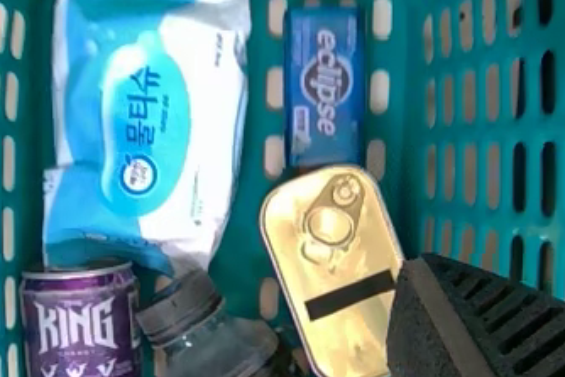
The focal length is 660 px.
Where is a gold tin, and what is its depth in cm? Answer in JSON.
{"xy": [327, 230], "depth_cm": 30.0}
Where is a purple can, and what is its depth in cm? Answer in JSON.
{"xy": [83, 337], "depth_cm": 30.0}
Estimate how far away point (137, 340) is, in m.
0.321
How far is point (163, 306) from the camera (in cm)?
29.9
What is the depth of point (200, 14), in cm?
29.7
